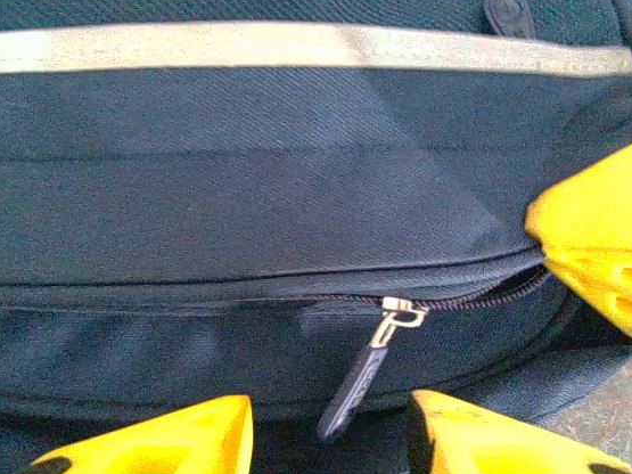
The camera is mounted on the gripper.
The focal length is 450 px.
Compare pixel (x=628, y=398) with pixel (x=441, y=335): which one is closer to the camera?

Pixel (x=441, y=335).

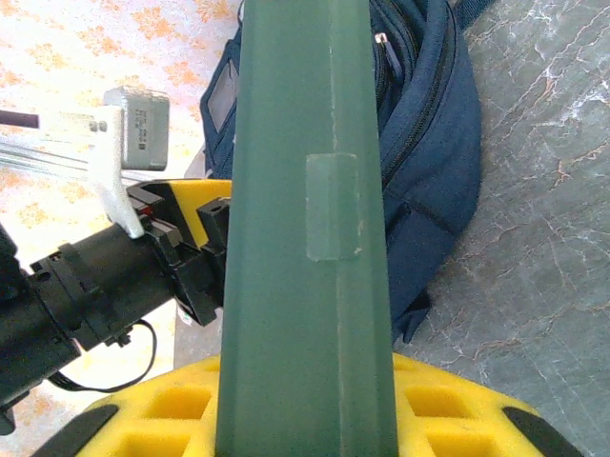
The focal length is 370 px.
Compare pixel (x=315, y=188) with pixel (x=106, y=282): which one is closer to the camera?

Pixel (x=315, y=188).

